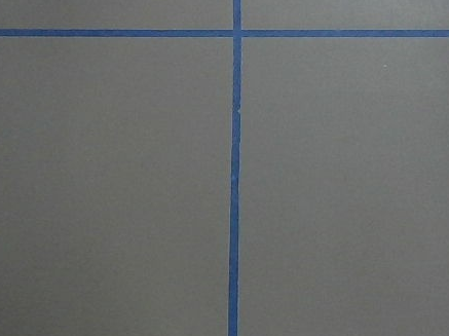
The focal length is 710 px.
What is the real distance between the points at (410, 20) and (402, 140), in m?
0.163
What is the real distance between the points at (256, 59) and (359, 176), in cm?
19.4
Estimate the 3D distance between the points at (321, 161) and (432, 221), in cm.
14.4
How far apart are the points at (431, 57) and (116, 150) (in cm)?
40.5
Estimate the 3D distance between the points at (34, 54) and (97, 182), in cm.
18.8
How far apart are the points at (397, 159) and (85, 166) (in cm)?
36.8
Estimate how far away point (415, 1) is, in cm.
92.3
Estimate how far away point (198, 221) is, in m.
0.816
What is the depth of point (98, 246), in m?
0.807
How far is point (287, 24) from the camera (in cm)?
90.7
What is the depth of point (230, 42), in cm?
89.7
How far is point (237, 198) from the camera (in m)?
0.826
